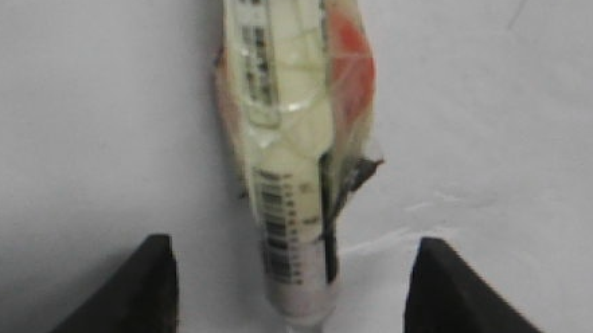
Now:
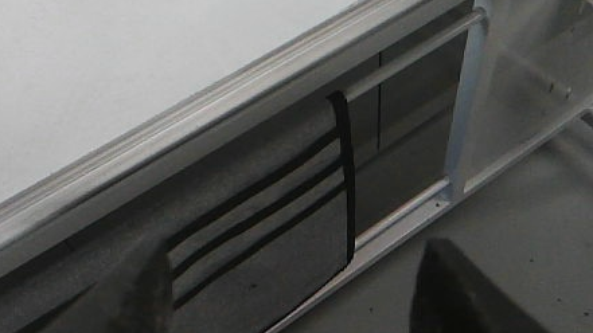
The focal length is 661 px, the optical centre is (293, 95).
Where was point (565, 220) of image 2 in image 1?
out of view
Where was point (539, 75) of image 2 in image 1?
out of view
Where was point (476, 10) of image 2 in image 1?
out of view
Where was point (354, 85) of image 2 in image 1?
out of view
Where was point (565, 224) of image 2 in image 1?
out of view
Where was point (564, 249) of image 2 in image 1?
out of view
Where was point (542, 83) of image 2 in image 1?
out of view
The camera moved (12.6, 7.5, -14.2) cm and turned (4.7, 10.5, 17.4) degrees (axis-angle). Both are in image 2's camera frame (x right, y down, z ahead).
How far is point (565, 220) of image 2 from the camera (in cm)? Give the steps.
Match in image 1: out of view, so can't triangulate
Depth ≈ 117.2 cm
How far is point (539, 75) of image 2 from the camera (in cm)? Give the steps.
Match in image 1: out of view, so can't triangulate
Depth ≈ 67.3 cm
